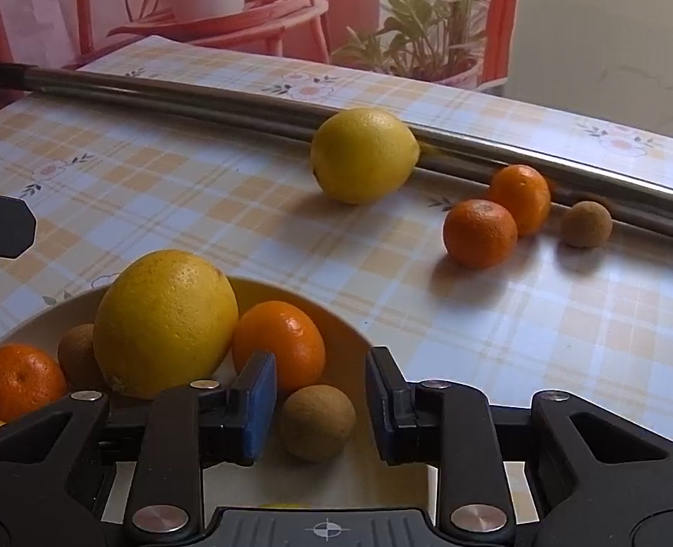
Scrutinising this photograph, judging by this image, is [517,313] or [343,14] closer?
[517,313]

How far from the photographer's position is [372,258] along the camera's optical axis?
28.7 centimetres

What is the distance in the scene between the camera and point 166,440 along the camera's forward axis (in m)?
0.078

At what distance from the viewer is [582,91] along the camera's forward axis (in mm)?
1232

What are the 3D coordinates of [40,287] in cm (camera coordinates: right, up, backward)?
(-16.8, -1.1, -27.7)

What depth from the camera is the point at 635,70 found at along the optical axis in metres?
1.132

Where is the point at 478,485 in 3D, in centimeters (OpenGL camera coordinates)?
(1.9, -2.8, -6.7)

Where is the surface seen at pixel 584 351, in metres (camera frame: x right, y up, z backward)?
(0.113, -0.037, -0.229)

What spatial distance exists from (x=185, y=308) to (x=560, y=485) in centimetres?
14.9

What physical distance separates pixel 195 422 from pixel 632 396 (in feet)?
0.644

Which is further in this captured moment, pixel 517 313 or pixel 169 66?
pixel 169 66

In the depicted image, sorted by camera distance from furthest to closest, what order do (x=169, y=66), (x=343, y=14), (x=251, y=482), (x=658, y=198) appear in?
(x=343, y=14)
(x=169, y=66)
(x=658, y=198)
(x=251, y=482)

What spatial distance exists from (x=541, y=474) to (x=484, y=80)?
121.5cm

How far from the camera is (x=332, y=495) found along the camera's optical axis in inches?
7.16

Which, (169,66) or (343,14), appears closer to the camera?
(169,66)

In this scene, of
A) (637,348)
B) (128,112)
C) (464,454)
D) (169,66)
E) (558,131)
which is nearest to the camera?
(464,454)

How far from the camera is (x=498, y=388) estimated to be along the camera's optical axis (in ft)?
0.718

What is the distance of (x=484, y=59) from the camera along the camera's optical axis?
1117 mm

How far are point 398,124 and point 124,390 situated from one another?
0.208m

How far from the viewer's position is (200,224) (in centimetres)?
31.5

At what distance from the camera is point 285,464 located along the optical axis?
0.634ft

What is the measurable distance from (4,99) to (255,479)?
64.3cm

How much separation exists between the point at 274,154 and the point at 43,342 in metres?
0.212
